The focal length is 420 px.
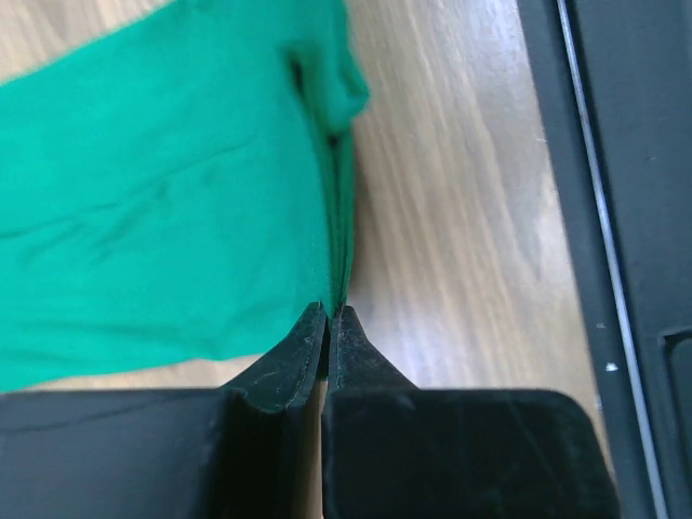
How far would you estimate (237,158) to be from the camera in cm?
23.7

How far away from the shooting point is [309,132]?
22.3cm

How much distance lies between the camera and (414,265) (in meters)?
0.23

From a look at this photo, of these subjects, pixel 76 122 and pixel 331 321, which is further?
pixel 76 122

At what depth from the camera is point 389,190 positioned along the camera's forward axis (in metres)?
0.23

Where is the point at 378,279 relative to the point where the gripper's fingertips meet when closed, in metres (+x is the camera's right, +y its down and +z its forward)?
(0.022, -0.009, 0.085)

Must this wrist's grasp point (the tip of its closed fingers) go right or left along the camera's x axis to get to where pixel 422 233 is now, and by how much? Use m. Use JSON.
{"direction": "right", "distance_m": 0.045}

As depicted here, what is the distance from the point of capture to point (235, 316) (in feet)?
0.83

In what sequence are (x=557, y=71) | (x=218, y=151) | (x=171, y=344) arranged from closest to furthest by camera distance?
(x=557, y=71) < (x=218, y=151) < (x=171, y=344)

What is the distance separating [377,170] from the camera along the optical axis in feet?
0.74

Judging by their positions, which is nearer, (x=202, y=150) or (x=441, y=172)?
(x=441, y=172)

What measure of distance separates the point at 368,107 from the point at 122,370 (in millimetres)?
230

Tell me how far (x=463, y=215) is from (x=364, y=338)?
132 mm

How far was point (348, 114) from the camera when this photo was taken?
0.22 meters

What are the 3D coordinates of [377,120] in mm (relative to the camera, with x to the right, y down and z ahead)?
(15, -76, 221)

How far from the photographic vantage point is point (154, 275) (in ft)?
0.86

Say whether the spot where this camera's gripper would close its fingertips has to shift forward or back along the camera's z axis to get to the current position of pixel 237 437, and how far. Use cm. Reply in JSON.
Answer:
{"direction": "back", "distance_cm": 11.0}

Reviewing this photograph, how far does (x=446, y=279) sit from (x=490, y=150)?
6.9cm

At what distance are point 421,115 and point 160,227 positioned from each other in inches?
6.51

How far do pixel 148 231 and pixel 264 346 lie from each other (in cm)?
10.0

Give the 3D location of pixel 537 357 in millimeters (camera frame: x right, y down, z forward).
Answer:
(99, 48, 222)

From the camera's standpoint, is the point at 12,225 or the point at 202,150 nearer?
the point at 202,150

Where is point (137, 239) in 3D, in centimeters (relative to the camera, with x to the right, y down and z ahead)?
(-13.0, -1.6, 26.0)

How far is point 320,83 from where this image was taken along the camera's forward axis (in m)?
0.22

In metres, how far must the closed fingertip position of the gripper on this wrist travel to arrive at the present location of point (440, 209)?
0.10

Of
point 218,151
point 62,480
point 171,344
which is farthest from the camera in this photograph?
point 171,344

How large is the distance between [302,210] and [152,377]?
0.15 metres
